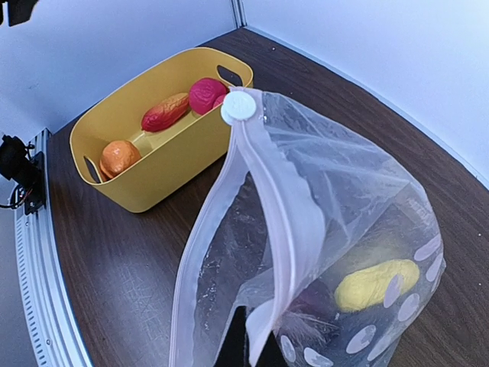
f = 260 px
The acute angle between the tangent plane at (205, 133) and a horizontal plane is 85 degrees.
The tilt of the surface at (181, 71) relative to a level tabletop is 79 degrees.
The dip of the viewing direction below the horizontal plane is 56 degrees.
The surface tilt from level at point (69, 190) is 0 degrees.
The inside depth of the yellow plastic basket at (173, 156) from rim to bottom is 11.2 cm.
